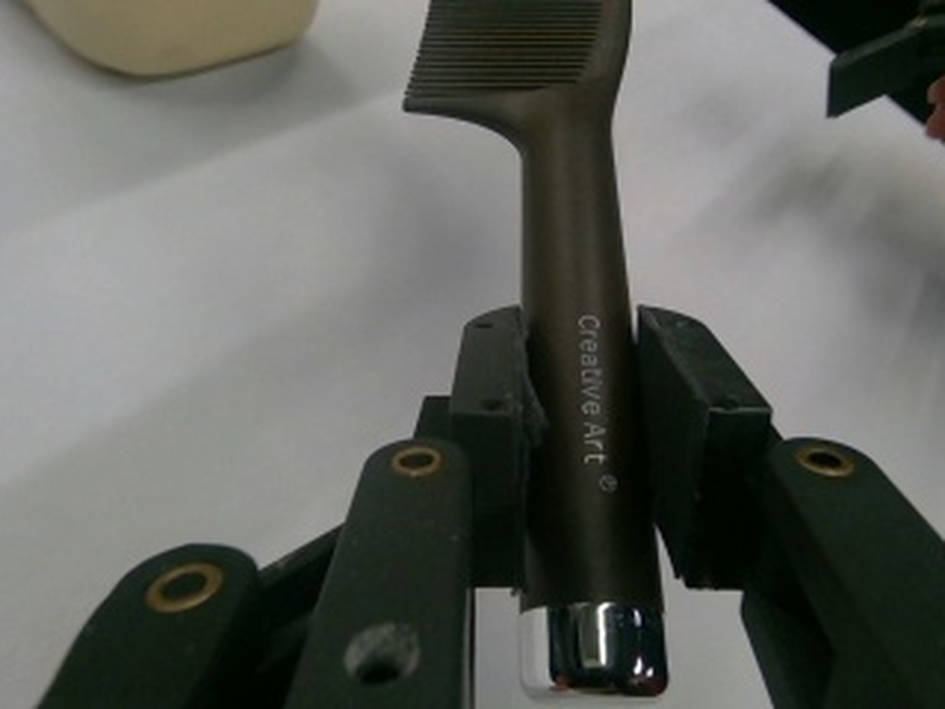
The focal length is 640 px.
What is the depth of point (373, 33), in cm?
25.2
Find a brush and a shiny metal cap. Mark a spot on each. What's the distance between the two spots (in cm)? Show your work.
Brush: at (521, 63), depth ≈ 14.1 cm
Shiny metal cap: at (595, 642), depth ≈ 7.6 cm
Difference across the image ≈ 9.9 cm
Depth difference = 14.1 − 7.6 = 6.5 cm
Distance = √(difference across the image² + depth difference²) = √(9.9² + 6.5²) = 11.8 cm
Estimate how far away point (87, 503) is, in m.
0.131
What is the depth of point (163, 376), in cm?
15.0
